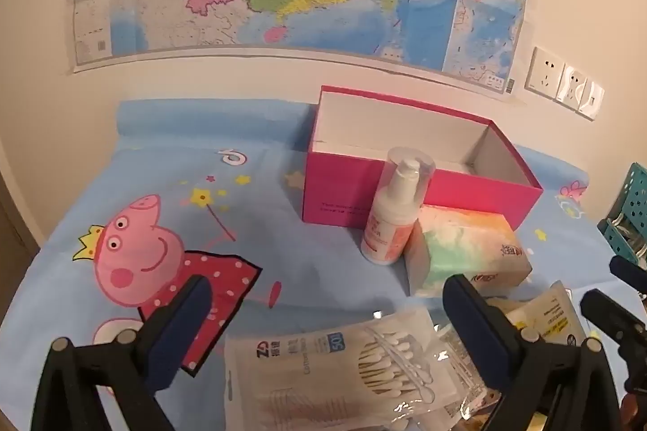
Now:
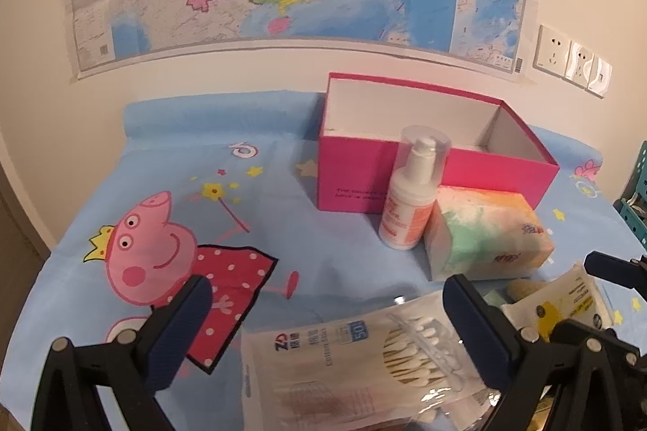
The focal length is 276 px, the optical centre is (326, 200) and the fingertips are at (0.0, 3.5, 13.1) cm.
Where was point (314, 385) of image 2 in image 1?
[292, 391]
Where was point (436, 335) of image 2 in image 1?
[411, 349]
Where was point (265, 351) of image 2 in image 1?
[247, 358]
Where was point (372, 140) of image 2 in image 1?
[359, 158]
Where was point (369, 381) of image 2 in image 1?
[344, 390]
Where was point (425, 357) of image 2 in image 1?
[398, 370]
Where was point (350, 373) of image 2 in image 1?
[327, 382]
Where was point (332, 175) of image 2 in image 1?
[318, 190]
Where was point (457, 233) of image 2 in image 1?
[436, 253]
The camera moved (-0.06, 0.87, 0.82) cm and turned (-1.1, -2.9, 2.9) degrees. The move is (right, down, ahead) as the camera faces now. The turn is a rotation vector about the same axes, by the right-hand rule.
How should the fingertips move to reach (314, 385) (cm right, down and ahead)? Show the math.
Match in image 1: (292, 391)
Lens distortion: too large to triangulate
Depth by eye ~ 13.8 cm
Right of the camera ~ -0.7 cm
Down from the camera ~ 11.0 cm
From the fingertips = (right, down, depth) - fingertips = (-0.7, 11.0, 13.8) - (0.0, 3.5, 13.1) = (-0.7, 7.5, 0.7) cm
If I closed now, would that point be between the fingertips? no
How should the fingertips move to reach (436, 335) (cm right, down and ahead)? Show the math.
Match in image 1: (411, 349)
Lens distortion: too large to triangulate
Depth by eye ~ 15.2 cm
Right of the camera ~ 7.1 cm
Down from the camera ~ 8.7 cm
From the fingertips = (right, down, depth) - fingertips = (7.1, 8.7, 15.2) - (0.0, 3.5, 13.1) = (7.1, 5.2, 2.1) cm
If I closed now, would that point be between the fingertips? no
